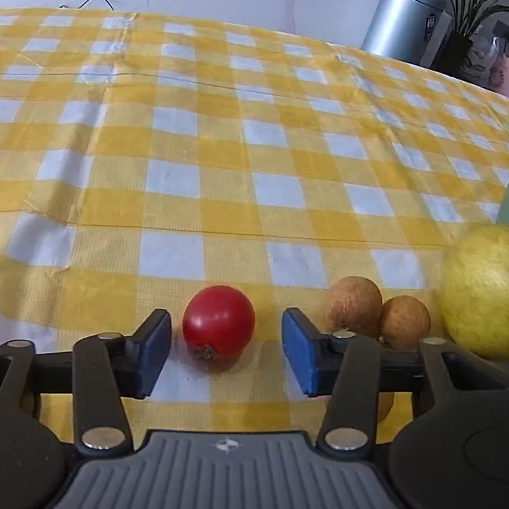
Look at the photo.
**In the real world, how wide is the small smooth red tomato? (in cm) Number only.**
2.8

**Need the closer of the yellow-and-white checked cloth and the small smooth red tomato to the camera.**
small smooth red tomato

